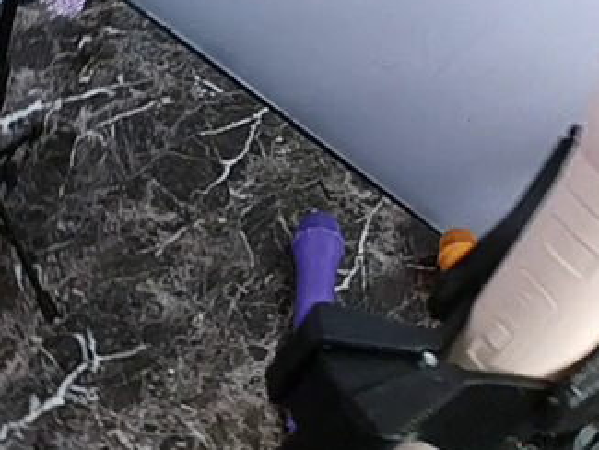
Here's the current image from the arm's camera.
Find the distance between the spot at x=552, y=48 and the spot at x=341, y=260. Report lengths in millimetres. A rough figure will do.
324
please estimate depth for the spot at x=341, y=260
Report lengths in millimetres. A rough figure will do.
632
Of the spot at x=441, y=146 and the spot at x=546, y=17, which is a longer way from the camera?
spot at x=441, y=146
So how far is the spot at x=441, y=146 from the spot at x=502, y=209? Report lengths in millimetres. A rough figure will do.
109
